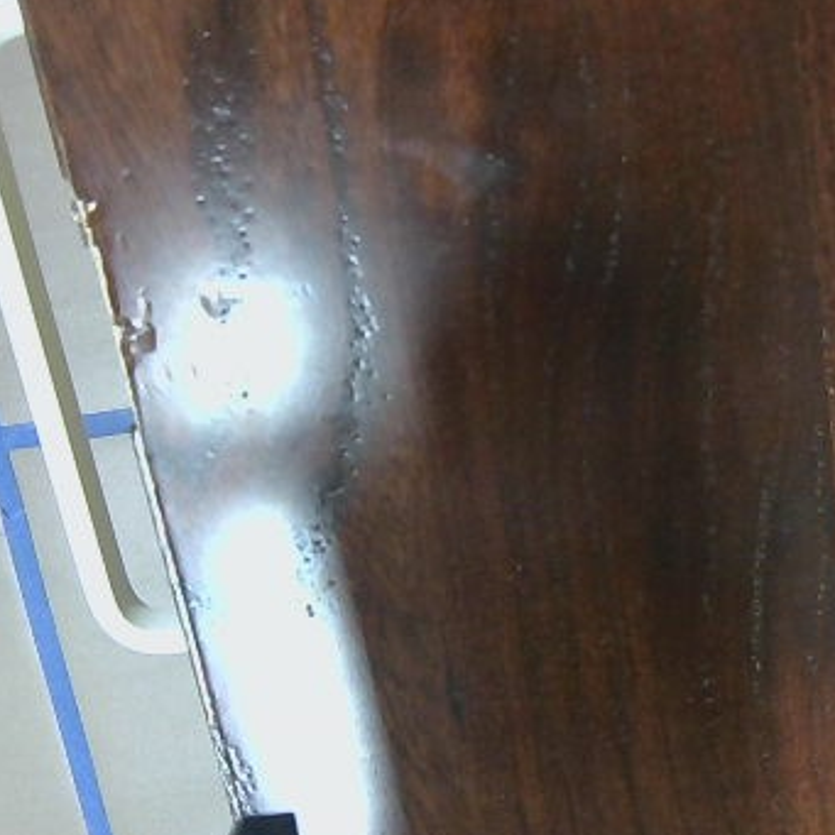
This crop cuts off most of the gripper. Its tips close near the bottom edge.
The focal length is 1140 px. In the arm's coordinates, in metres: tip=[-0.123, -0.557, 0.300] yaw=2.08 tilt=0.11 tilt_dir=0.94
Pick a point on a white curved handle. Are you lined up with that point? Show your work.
White curved handle: at (143, 628)
Where the gripper would land: (587, 589)
Error right in the picture: about -0.114 m
Error up in the picture: about -0.024 m
Picture right, in the arm's axes = (cos(yaw), sin(yaw)) = (cos(2.08), sin(2.08)) = (-0.487, 0.873)
Picture up, in the arm's axes = (-sin(yaw), cos(yaw)) = (-0.873, -0.487)
Move = error right * picture right + error up * picture up = -0.114 * (-0.487, 0.873) + (-0.024) * (-0.873, -0.487) = (0.076, -0.088) m
Target = tip + move = (-0.123, -0.557) + (0.076, -0.088) = (-0.047, -0.645) m
Distance to move = sqrt(0.076^2 + (-0.088)^2) = 0.116 m
Lined up (within 0.02 m)? 0.116 >= 0.02, so no
